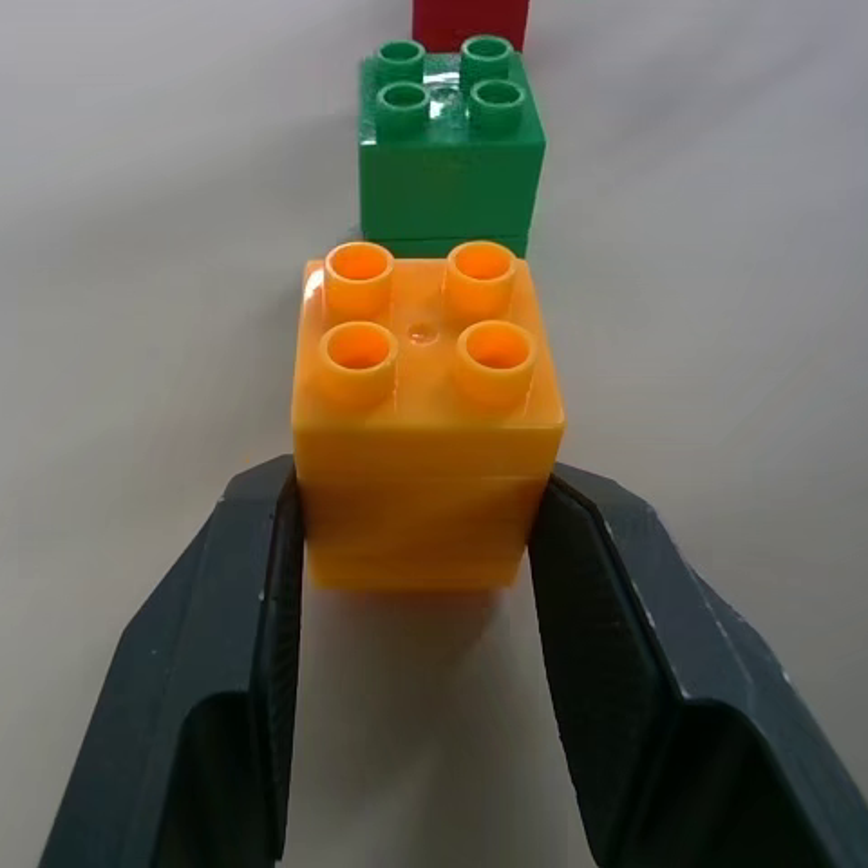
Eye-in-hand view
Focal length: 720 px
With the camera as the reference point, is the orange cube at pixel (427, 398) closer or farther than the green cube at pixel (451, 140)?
Closer.
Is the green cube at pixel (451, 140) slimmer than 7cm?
Yes.
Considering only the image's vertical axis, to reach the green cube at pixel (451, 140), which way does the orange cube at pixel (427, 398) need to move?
Up.
